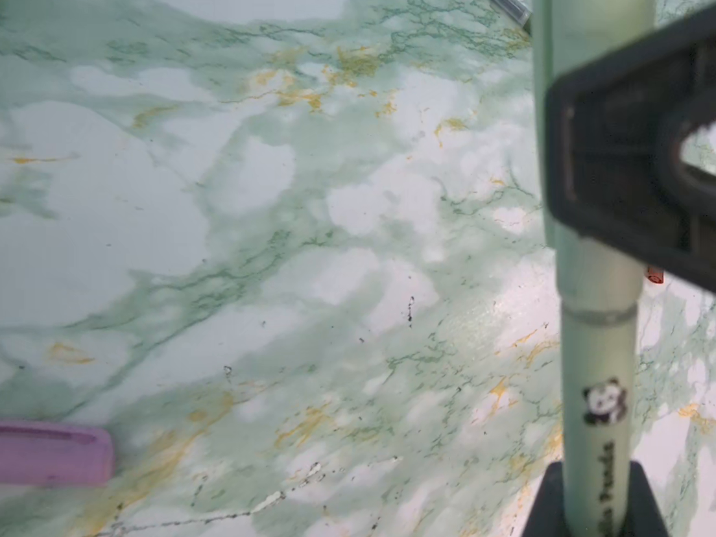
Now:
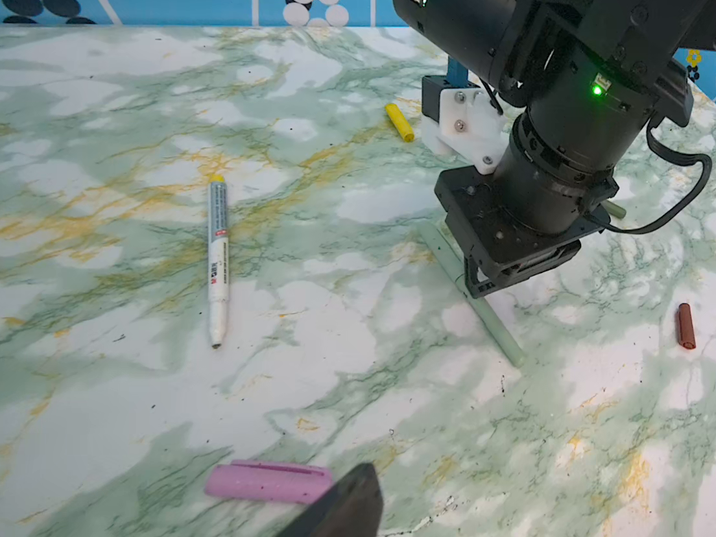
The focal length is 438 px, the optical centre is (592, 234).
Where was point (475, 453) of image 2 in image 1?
[359, 404]
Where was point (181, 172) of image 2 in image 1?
out of view
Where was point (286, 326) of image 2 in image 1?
[30, 182]
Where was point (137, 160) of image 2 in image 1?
out of view
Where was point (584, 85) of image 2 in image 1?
moved
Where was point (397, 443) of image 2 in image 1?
[237, 387]
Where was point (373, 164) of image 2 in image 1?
out of view
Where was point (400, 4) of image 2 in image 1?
moved
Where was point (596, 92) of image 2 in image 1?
moved
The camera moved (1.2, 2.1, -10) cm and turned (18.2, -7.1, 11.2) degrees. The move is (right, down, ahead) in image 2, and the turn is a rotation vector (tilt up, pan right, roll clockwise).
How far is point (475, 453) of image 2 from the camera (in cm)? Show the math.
Same point in image 1: (359, 404)
Lens distortion: small, but non-square pixels can throw off triangulation
Estimated depth ≈ 27.8 cm
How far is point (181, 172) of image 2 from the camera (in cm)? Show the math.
Same point in image 1: out of view, so can't triangulate
Estimated depth ≈ 31.7 cm
